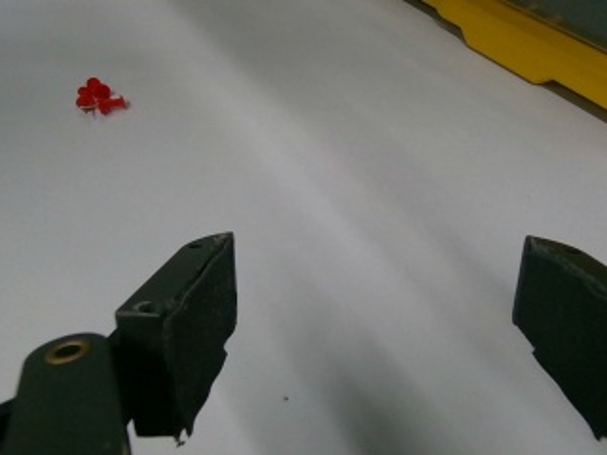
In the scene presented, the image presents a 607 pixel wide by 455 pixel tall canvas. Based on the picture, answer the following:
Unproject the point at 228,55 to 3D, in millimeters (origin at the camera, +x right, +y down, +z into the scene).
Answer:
(-46, -106, 259)

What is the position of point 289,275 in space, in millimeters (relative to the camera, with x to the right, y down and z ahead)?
(-5, 19, 167)

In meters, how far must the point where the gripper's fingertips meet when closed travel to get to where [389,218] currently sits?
0.07

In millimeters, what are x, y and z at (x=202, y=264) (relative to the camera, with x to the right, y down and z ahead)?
(-19, 7, 81)

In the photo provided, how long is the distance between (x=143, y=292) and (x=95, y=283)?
0.390 feet

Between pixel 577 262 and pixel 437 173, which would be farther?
pixel 437 173

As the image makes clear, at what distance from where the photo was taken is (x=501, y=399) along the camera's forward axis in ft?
0.43

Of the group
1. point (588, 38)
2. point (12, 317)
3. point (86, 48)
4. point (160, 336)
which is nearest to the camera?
point (160, 336)

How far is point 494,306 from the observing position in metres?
0.15

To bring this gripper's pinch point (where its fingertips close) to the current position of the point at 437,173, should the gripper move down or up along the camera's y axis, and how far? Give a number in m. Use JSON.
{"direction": "up", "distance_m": 0.032}

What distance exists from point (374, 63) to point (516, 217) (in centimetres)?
12.6

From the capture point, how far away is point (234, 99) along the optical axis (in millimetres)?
234

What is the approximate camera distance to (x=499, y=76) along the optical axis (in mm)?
224

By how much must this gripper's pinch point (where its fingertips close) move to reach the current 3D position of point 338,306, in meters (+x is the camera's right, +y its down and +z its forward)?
(-0.004, 0.024, 0.046)

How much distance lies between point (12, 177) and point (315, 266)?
0.16 meters

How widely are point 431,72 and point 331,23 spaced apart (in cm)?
8.1

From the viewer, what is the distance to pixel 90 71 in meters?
0.26

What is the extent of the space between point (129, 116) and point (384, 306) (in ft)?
0.57

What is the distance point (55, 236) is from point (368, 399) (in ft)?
0.50

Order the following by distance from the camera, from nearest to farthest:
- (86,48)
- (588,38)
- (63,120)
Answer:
(588,38) → (63,120) → (86,48)

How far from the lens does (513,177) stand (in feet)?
0.60

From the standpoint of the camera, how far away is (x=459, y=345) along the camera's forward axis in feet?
0.47

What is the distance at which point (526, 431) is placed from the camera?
0.411ft

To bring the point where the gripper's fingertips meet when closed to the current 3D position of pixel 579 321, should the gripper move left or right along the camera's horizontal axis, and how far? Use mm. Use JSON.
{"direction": "right", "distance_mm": 34}

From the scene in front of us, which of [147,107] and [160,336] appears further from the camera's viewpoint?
[147,107]

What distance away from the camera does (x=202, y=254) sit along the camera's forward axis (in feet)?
0.28

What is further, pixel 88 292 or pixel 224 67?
pixel 224 67
